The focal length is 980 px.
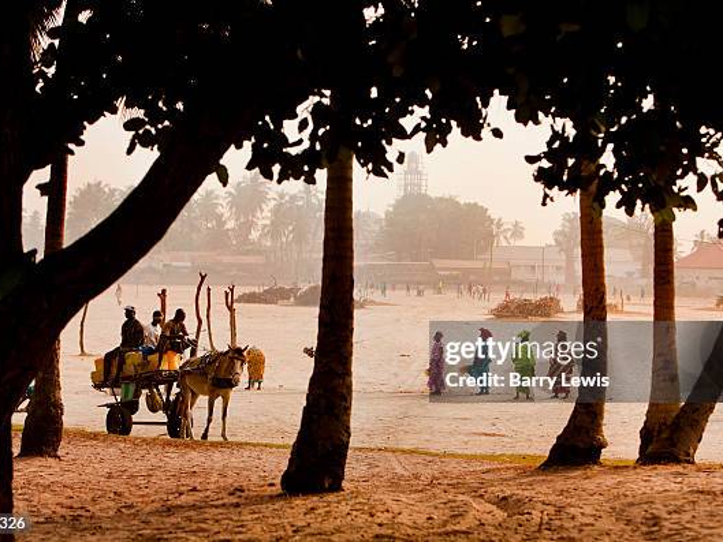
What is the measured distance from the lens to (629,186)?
7395 millimetres

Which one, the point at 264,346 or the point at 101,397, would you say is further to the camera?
the point at 264,346

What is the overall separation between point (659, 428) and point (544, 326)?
1298 inches

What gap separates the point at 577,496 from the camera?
388 inches

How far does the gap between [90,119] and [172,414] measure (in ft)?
31.8

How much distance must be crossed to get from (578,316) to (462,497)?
57.3m

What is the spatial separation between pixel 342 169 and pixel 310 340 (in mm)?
38374

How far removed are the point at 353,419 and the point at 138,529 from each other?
12756 mm

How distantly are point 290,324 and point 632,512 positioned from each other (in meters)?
51.8

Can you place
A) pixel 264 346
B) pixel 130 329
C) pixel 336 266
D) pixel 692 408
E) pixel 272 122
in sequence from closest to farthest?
pixel 272 122
pixel 336 266
pixel 692 408
pixel 130 329
pixel 264 346

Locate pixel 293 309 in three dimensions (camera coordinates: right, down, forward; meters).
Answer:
(-5.45, 3.05, 77.84)

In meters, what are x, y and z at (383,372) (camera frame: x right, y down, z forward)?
(0.78, 3.59, 34.69)

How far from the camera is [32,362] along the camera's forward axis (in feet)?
19.5

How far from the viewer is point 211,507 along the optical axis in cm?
934

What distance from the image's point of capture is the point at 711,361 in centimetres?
1214

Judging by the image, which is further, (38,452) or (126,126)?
(38,452)

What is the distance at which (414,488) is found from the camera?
11.1 meters

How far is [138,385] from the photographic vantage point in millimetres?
15910

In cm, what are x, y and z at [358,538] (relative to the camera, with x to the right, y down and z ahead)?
(-2, 214, 779)

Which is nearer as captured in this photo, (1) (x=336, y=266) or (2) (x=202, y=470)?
(1) (x=336, y=266)

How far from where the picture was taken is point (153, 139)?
870cm

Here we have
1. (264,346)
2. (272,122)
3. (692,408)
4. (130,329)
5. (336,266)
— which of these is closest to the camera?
(272,122)

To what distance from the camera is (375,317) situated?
67947mm
